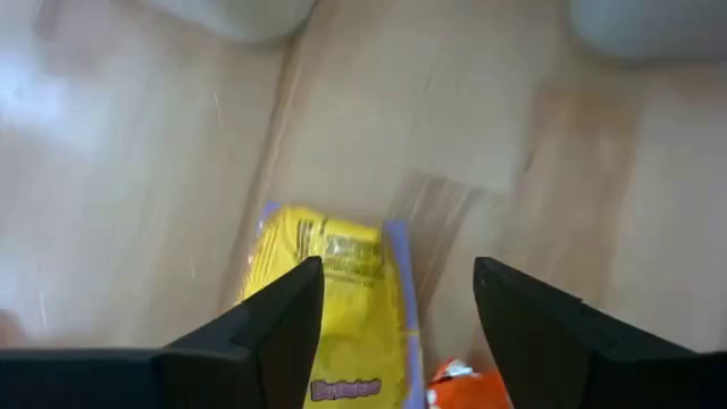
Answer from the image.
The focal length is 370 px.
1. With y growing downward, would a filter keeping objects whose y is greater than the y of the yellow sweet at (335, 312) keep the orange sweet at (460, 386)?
yes
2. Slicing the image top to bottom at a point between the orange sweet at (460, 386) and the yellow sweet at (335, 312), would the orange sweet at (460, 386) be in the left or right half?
right
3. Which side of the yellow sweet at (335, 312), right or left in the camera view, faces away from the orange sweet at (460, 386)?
left
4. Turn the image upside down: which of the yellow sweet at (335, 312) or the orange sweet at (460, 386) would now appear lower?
the yellow sweet
